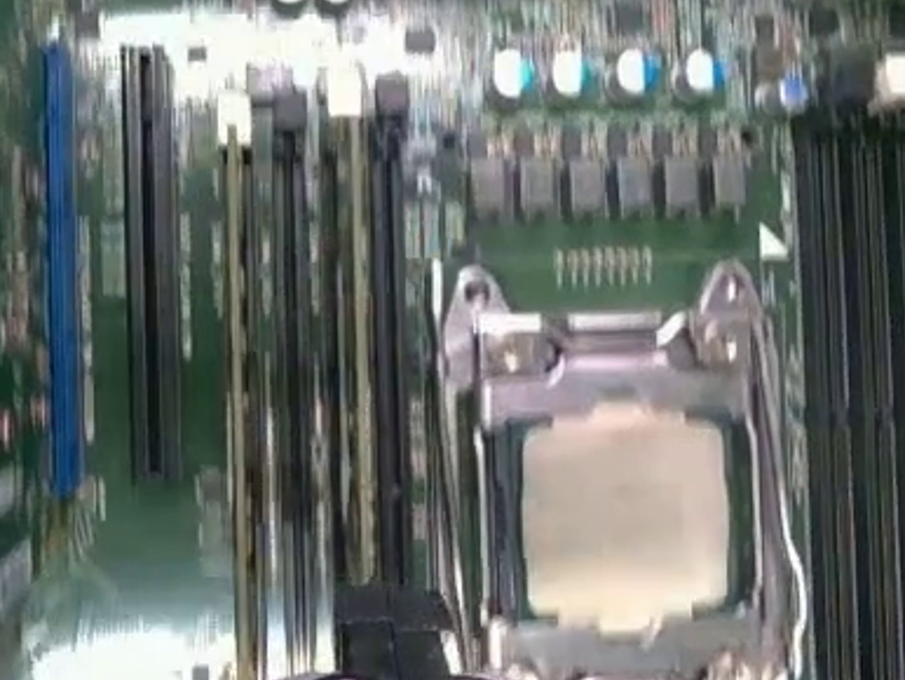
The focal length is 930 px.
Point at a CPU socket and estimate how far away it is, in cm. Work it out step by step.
Pixel: (615, 439)
Endpoints: (449, 501), (786, 495)
Span in the image = √((786 - 449)² + (501 - 495)²) = 337 px
Physical span ≈ 7.3 cm
Depth = focal length · physical span / span in the image = 930 · 7.3 / 337 = 20.1 cm
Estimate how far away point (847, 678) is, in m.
0.198
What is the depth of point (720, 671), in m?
0.194
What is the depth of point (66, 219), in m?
0.189
